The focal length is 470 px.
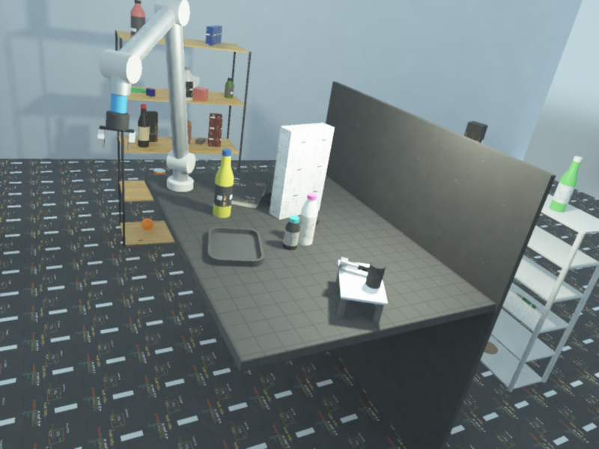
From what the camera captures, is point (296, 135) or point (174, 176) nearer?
point (296, 135)

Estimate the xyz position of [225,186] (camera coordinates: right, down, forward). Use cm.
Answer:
(-24.4, -12.5, 156.2)

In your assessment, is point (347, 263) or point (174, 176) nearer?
point (347, 263)

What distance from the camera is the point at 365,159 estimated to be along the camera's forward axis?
6.157 feet

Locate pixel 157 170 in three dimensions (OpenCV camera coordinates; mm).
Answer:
(-833, -314, 2769)

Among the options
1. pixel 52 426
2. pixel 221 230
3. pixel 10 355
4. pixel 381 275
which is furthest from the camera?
pixel 10 355

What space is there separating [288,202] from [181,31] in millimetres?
646

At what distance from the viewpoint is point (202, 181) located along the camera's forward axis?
1873 millimetres

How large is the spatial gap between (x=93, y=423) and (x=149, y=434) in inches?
8.06

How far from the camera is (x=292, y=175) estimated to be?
1612 millimetres

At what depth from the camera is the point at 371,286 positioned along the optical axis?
1.22 metres

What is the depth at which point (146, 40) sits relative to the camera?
4.245ft

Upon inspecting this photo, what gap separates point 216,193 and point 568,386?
1.89 m

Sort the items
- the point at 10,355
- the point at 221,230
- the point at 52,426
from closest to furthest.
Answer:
the point at 221,230, the point at 52,426, the point at 10,355

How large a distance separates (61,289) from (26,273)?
23.6 cm

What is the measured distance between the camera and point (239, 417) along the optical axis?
70.24 inches

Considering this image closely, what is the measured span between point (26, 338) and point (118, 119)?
48.99 inches

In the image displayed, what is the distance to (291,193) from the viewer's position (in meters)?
1.65

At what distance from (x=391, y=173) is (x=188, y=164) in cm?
74.4

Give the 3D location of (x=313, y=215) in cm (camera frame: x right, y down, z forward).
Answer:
(4.3, -2.9, 147.7)

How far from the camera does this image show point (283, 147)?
156.9 centimetres

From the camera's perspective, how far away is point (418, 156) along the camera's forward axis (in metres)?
1.61

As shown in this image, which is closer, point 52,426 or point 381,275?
point 381,275
